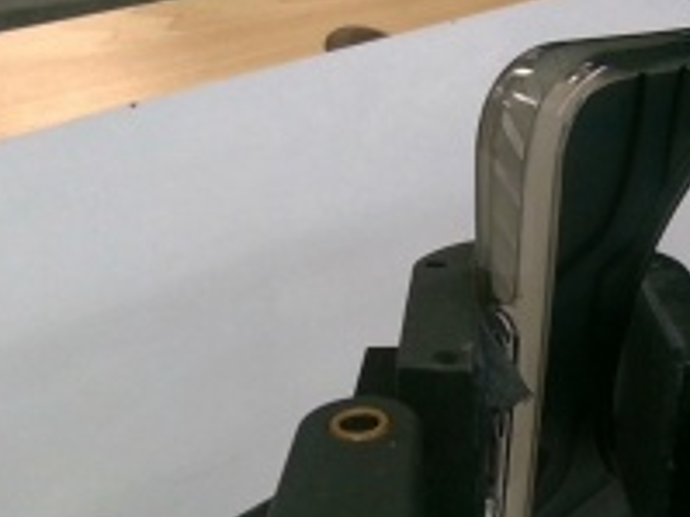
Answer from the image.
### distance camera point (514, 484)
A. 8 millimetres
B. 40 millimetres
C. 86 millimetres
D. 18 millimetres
C

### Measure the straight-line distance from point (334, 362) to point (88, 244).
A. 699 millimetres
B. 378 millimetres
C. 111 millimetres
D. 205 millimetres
C

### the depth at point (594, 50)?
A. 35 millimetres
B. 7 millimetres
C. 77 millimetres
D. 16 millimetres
C

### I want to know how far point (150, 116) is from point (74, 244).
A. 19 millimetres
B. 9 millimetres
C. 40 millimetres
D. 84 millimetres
D

